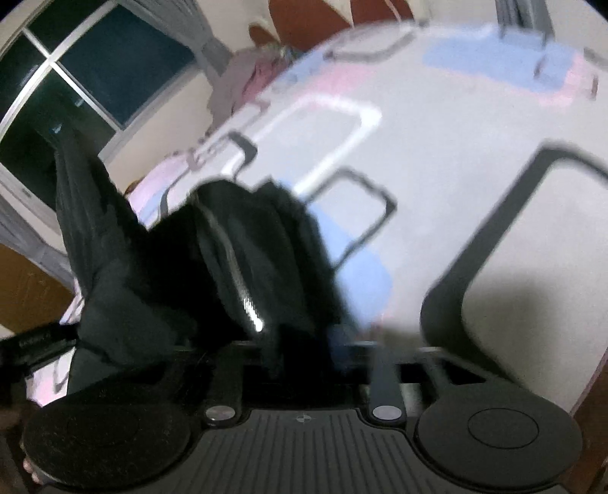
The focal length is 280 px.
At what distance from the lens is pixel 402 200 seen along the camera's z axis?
259 millimetres

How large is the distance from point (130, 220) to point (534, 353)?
1.018ft

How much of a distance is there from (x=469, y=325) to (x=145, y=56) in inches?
84.36

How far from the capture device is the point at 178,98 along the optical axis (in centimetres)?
155.8

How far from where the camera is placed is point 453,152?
255 mm

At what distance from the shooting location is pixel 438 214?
23.0cm

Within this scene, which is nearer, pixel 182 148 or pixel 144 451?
pixel 144 451

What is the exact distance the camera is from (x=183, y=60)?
145.5cm

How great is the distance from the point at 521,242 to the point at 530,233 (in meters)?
0.013

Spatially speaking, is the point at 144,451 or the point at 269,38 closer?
the point at 144,451

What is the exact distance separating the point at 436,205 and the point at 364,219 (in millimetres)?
73

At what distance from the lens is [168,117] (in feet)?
5.215

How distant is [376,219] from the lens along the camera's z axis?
0.264 metres

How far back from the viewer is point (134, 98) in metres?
1.422

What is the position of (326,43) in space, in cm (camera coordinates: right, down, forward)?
(6.5, -66.2, 68.6)

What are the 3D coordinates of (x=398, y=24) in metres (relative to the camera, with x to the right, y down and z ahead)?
(0.254, -0.644, 0.548)

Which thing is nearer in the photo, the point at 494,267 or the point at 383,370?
the point at 383,370

